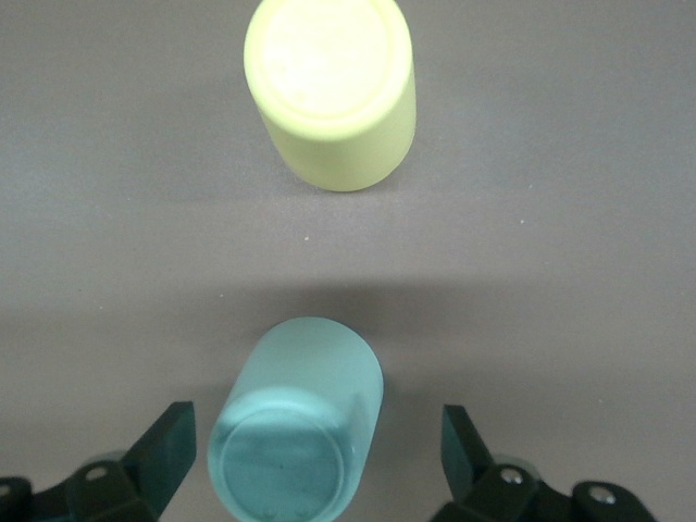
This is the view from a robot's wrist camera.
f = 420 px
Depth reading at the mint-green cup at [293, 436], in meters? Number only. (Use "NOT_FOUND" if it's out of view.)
0.140
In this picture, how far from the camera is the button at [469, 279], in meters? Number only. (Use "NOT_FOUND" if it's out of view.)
NOT_FOUND
